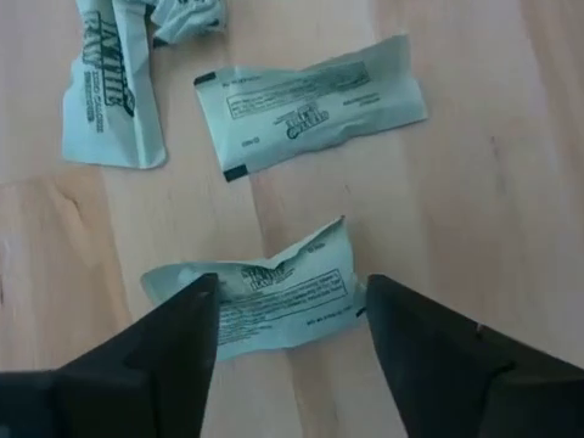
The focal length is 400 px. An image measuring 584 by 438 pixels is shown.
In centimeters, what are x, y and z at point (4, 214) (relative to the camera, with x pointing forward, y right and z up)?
(11.3, -8.8, 0.1)

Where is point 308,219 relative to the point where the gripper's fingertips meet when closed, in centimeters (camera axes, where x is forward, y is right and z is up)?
(0.7, 0.4, 2.0)

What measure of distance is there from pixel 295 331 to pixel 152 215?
54mm

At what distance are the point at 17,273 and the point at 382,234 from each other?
111mm

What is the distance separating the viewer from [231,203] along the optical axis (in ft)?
0.38

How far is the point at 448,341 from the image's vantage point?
7.1 cm

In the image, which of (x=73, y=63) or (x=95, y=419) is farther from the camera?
(x=73, y=63)

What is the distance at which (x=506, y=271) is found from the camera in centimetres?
11.9

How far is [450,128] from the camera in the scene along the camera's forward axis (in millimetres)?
120

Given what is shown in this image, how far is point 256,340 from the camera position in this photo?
11.3cm

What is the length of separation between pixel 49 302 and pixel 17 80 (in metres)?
0.07

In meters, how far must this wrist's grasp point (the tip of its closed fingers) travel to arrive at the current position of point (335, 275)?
0.01

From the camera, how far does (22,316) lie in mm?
112

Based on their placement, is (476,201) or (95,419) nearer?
(95,419)

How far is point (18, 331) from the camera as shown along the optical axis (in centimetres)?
11.2

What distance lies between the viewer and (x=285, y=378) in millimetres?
115

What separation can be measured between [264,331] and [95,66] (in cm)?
9.2

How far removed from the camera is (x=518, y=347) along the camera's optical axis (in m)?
0.07

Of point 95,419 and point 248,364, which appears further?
point 248,364

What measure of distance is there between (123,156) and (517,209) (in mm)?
117

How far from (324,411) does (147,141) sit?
3.73 inches

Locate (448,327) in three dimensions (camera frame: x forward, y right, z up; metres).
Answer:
(0.076, 0.029, -0.020)

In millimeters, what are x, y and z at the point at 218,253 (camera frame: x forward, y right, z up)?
(116, -22, -10)

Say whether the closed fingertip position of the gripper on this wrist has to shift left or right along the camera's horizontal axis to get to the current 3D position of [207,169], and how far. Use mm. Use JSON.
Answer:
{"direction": "left", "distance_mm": 26}

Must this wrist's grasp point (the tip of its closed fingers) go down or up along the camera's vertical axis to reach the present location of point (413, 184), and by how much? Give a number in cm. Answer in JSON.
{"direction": "up", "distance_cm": 3.0}
